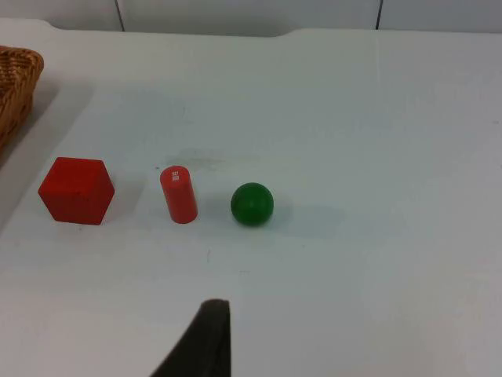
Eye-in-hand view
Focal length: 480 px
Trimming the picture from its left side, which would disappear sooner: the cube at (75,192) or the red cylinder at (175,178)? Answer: The cube.
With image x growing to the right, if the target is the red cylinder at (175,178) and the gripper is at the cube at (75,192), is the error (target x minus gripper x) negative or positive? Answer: Positive.
